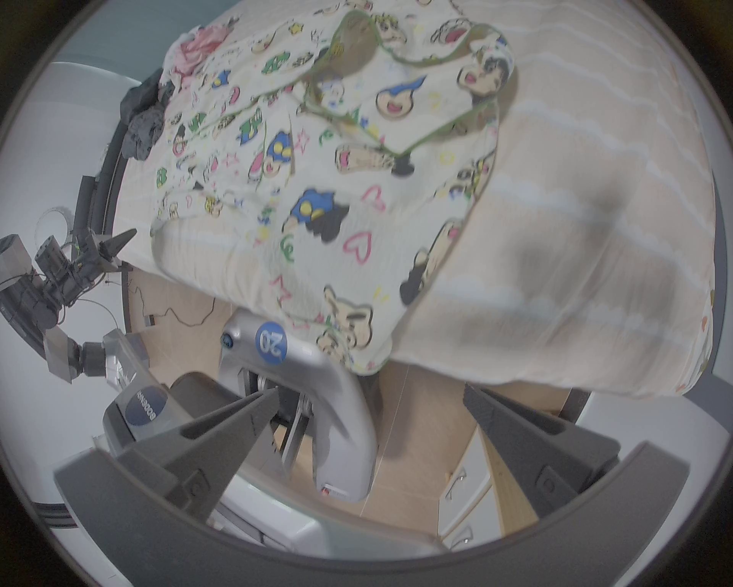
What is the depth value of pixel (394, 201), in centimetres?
13.8 cm.

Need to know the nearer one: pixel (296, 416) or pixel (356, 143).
Pixel (356, 143).

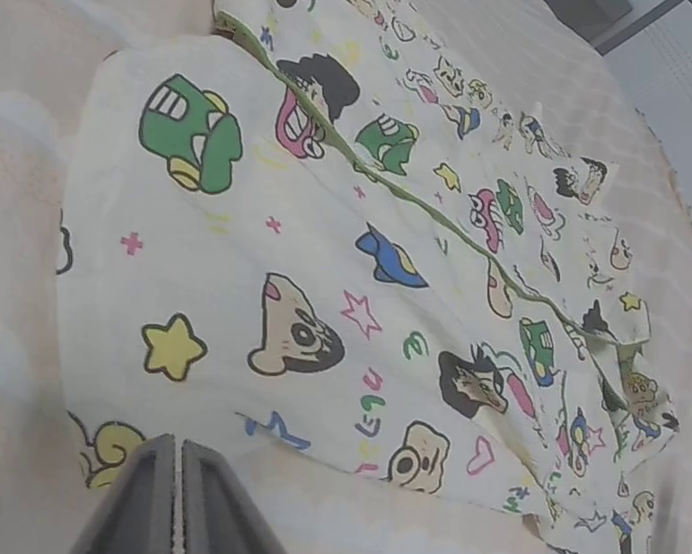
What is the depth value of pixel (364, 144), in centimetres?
26.4 cm.

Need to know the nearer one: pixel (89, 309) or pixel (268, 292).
Pixel (89, 309).

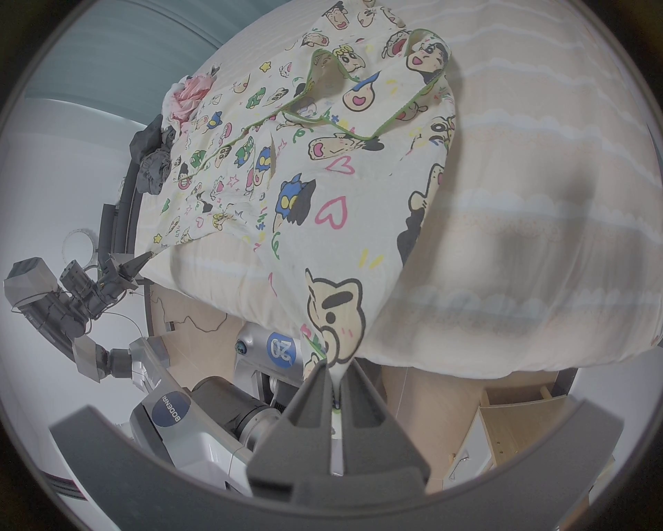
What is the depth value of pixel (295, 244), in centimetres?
15.0 cm.

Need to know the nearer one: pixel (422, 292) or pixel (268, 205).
Pixel (422, 292).

